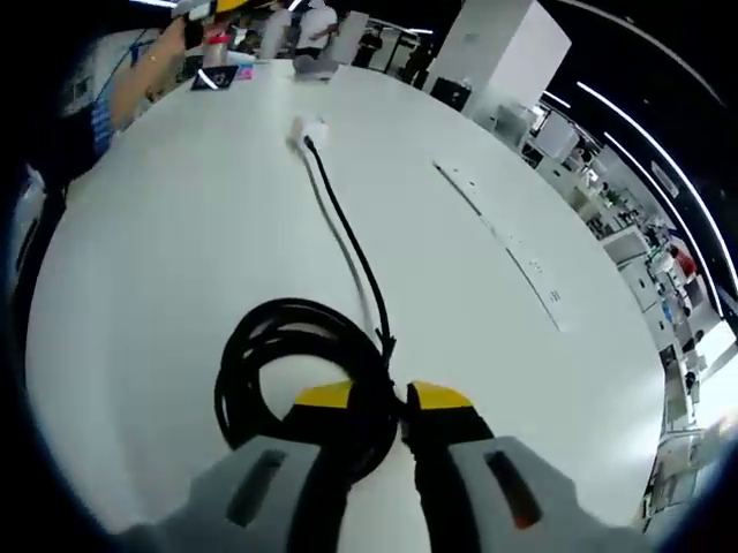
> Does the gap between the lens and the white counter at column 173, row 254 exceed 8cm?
Yes.
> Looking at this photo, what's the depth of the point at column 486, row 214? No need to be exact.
30cm.
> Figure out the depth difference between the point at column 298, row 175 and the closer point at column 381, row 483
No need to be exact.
13cm.
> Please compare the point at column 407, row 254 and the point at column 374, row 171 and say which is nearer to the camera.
The point at column 407, row 254.
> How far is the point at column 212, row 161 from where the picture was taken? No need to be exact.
20cm.
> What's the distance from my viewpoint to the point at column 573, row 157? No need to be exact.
182cm.
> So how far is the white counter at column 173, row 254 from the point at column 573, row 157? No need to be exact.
315cm.
